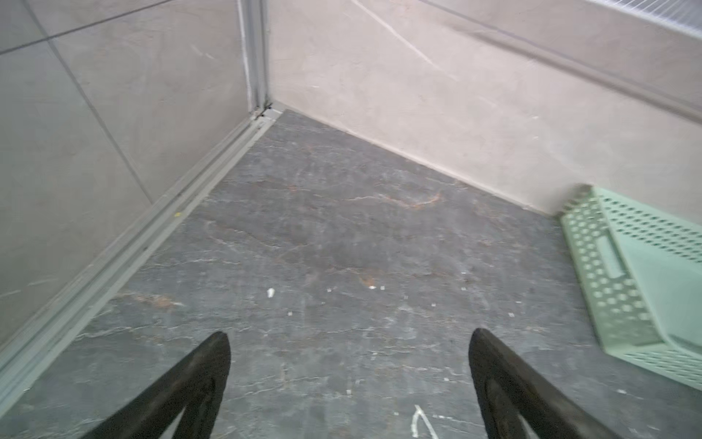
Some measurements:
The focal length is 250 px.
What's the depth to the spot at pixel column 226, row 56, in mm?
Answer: 416 millimeters
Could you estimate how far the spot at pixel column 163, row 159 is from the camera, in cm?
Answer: 36.8 centimeters
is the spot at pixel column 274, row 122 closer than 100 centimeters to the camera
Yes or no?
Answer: yes
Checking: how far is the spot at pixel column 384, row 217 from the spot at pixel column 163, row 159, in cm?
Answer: 34.6 centimeters
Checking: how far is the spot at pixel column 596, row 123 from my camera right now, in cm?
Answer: 38.1 centimeters
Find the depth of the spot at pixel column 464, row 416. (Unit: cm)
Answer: 26.7 centimeters
